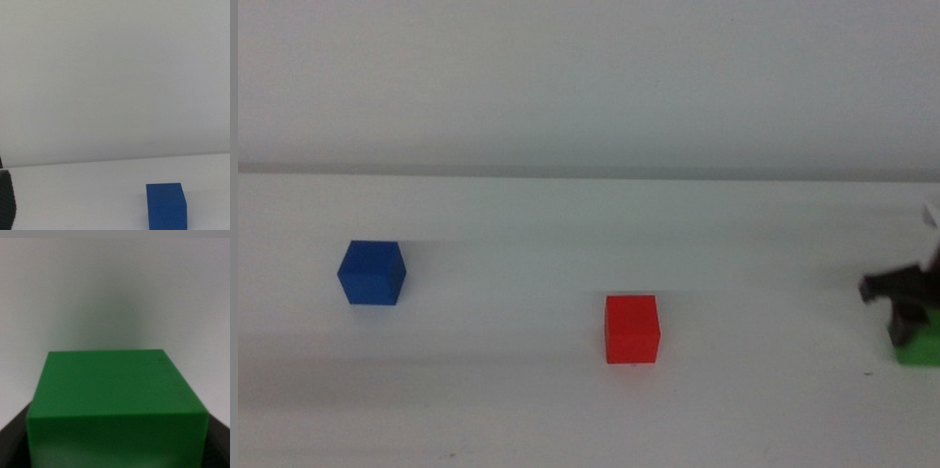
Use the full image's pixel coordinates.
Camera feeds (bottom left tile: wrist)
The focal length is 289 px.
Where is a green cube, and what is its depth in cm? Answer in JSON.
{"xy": [115, 391], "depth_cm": 10.1}
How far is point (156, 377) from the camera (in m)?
0.112
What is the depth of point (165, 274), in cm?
14.5
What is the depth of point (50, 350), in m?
0.155
